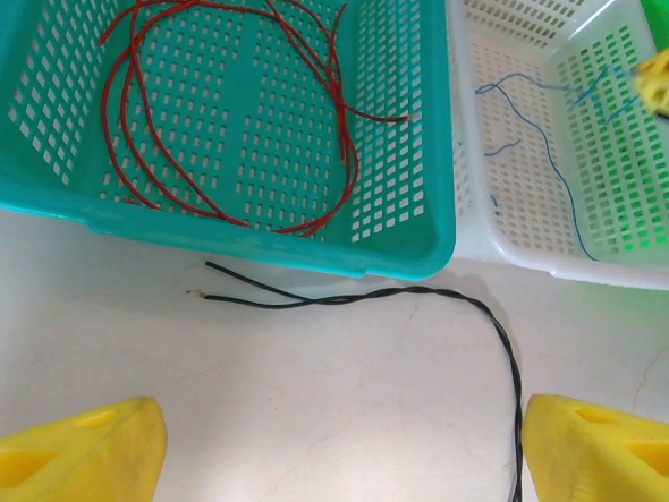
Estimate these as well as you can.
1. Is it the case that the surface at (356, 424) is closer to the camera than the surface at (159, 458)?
no
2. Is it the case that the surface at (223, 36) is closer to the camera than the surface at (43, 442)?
no
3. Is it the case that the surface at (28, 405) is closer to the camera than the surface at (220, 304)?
yes
